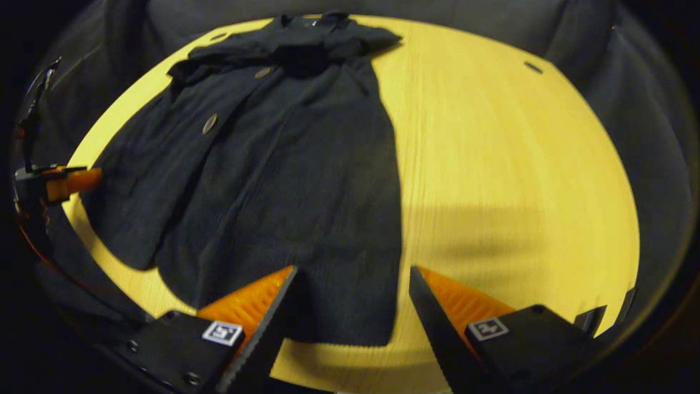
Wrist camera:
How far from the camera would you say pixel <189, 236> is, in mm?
Relative to the camera, pixel <189, 236> sits at a depth of 175 mm.
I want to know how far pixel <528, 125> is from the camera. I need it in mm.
Pixel <528, 125> appears at a camera distance of 266 mm.
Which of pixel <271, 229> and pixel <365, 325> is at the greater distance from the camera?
Measured from the camera, the farther of pixel <271, 229> and pixel <365, 325> is pixel <271, 229>.
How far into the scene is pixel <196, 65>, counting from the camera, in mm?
The z-distance from the camera to pixel <196, 65> is 295 mm.
